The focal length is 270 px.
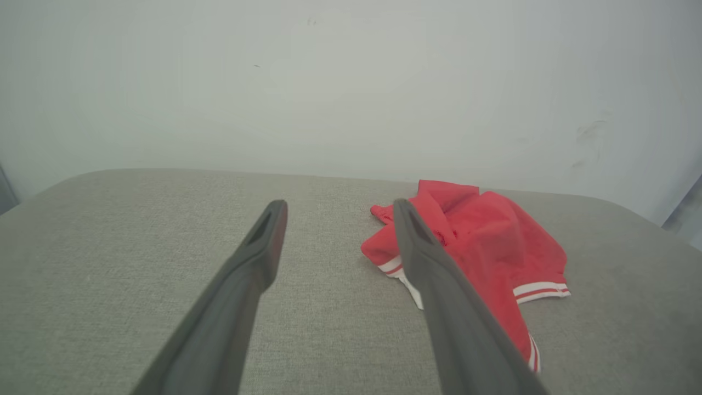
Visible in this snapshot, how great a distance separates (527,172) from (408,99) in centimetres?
40.5

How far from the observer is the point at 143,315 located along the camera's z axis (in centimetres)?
21.1

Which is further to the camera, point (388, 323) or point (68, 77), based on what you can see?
point (68, 77)

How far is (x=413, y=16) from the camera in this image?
0.539 m

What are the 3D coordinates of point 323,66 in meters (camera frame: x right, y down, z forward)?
(-0.057, -0.254, 0.564)

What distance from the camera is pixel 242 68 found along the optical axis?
0.550 metres

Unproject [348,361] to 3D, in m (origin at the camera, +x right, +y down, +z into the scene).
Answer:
(-0.002, 0.133, 0.202)

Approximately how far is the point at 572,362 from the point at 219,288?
0.980 ft

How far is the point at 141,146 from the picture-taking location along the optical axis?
59.9 cm

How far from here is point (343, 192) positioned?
0.437 metres

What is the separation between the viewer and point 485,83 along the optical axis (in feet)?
2.006

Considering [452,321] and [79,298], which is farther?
[79,298]

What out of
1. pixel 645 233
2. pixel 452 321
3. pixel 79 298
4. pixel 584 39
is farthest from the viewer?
pixel 584 39

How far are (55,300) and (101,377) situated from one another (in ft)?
0.317

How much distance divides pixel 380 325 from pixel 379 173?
48.3 cm

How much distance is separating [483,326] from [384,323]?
19.5cm

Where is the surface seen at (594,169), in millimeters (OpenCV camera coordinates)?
(701, -51, 748)

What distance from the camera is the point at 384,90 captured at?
0.597 metres

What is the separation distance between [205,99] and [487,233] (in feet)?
1.937

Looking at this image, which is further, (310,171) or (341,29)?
(310,171)

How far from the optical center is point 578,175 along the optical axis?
75.0cm

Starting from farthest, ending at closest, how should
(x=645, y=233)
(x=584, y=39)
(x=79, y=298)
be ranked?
1. (x=584, y=39)
2. (x=645, y=233)
3. (x=79, y=298)

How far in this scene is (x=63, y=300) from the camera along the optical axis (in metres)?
0.212
